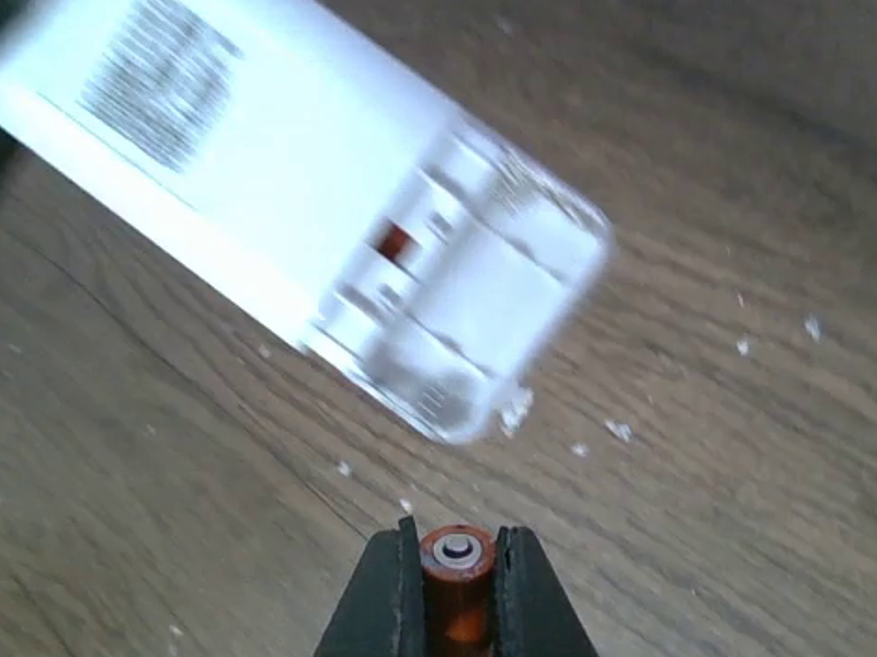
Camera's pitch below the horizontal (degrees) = 62°
